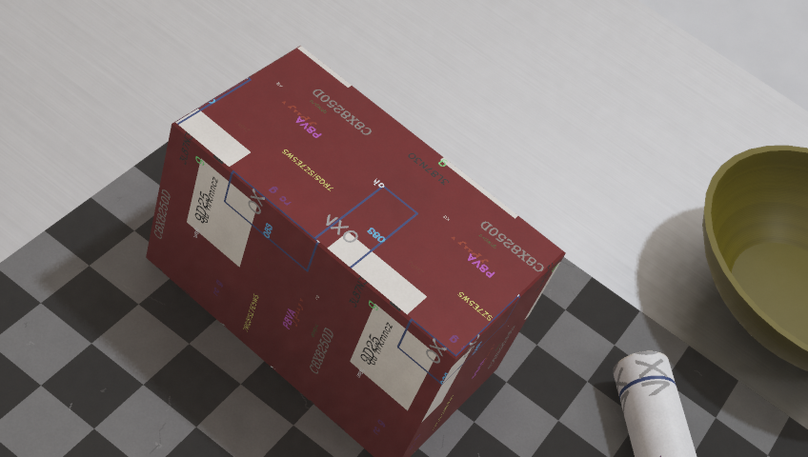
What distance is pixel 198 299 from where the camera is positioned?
0.44 metres

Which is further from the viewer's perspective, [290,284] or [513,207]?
[513,207]

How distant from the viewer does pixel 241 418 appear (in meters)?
0.42

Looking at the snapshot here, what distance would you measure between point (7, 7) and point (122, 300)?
0.498 feet

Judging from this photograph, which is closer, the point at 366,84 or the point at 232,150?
the point at 232,150

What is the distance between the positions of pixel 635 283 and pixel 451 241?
138mm

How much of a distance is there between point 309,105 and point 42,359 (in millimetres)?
122

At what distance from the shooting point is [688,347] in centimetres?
49.7

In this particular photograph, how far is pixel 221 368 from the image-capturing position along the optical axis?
0.43m

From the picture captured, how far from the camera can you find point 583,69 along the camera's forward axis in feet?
1.94

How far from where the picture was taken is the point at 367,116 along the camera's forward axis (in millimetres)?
425

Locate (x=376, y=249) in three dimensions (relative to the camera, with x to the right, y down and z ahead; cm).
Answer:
(-0.8, 0.7, 38.9)

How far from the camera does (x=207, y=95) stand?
1.682ft

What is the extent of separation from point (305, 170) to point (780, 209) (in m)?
0.24

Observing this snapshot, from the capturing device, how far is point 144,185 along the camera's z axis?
0.47m

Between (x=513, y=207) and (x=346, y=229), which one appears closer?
(x=346, y=229)

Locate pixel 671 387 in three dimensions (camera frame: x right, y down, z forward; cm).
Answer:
(9.6, 5.8, 45.4)

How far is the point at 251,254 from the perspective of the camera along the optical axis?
0.41 meters

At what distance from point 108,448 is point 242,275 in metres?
0.07

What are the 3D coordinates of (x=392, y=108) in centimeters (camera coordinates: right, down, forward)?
(-0.5, -5.2, 53.8)

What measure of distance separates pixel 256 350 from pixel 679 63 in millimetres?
284
